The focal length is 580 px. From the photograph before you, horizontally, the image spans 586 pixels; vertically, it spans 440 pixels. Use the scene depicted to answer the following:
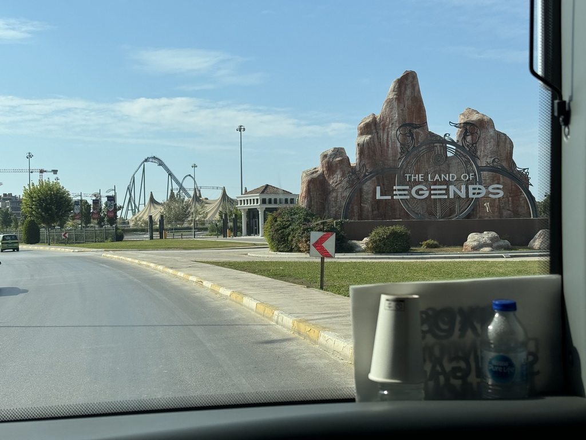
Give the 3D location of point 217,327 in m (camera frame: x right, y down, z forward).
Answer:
(-1.18, 1.70, 9.12)

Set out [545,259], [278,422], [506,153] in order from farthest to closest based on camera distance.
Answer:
1. [506,153]
2. [545,259]
3. [278,422]

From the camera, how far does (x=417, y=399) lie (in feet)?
8.52

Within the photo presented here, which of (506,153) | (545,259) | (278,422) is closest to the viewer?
(278,422)

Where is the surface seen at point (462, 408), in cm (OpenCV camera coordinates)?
(72, 80, 248)

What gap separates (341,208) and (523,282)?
39183mm

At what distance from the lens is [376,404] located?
2.55m

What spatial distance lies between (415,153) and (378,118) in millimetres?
12946

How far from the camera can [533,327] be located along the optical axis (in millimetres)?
2773

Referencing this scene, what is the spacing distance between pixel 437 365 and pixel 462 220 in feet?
103

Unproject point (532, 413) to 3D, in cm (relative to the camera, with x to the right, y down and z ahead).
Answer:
(102, 82, 247)

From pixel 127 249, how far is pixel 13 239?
40.0 feet

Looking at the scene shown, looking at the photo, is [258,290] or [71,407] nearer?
[71,407]

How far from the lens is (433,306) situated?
270 centimetres

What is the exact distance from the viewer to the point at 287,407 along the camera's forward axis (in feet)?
9.65

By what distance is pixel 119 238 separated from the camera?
202ft

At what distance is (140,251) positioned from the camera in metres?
38.6

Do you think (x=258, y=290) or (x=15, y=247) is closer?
(x=258, y=290)

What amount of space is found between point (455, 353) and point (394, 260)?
22460 mm

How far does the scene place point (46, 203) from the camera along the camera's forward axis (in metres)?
69.6

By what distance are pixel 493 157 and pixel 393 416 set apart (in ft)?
143

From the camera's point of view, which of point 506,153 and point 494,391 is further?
point 506,153

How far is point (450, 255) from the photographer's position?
26.8m
